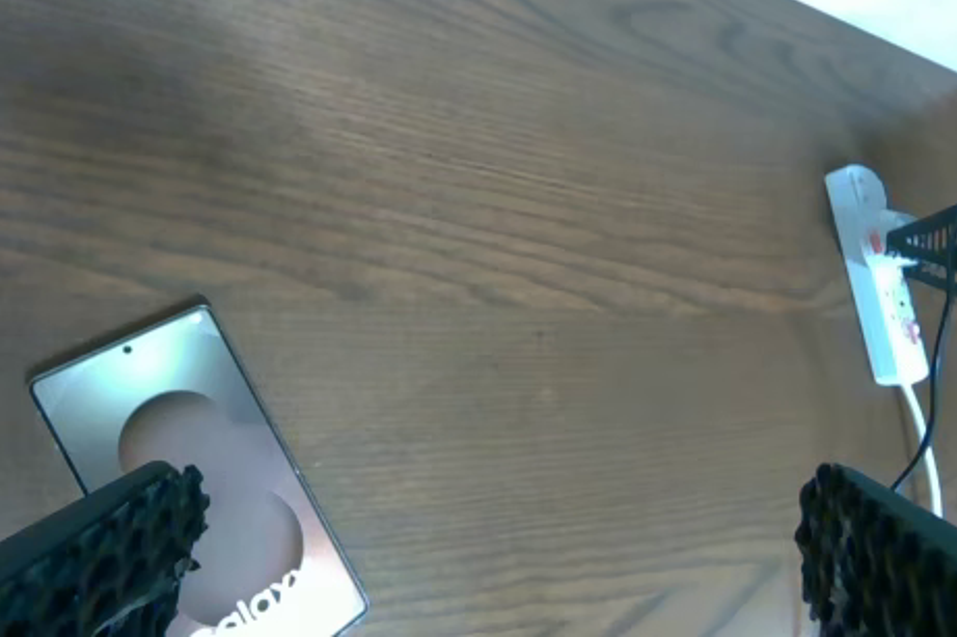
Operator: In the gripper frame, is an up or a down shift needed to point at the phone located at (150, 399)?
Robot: down
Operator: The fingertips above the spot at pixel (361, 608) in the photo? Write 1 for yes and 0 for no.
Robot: 1
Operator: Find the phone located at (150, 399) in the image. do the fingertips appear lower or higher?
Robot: lower
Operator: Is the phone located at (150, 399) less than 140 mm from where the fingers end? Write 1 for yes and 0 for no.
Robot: 0
